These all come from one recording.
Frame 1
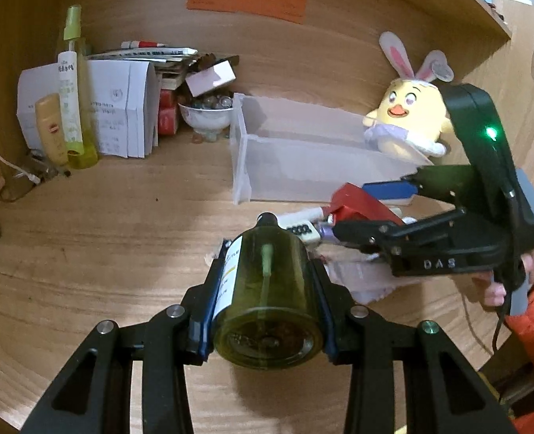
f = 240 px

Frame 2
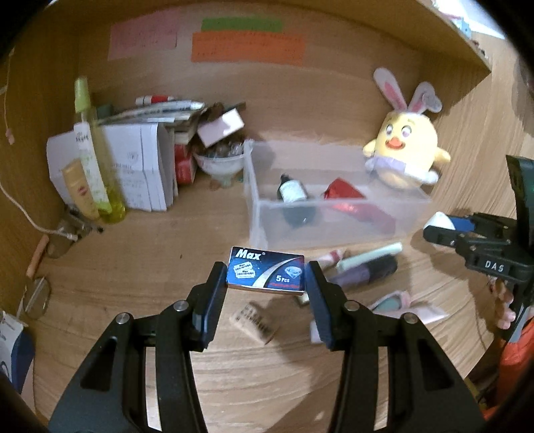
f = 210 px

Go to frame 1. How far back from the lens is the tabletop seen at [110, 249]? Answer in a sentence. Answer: The tabletop seen at [110, 249] sits about 0.181 m away.
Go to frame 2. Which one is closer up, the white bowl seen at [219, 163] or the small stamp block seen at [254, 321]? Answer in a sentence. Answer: The small stamp block is the nearer one.
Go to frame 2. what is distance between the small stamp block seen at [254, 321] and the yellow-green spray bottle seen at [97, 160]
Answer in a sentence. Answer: It's about 0.271 m.
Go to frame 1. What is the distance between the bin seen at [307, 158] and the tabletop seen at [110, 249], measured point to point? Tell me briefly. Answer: Looks like 0.206 m.
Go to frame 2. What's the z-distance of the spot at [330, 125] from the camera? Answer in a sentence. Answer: I'd estimate 0.408 m.
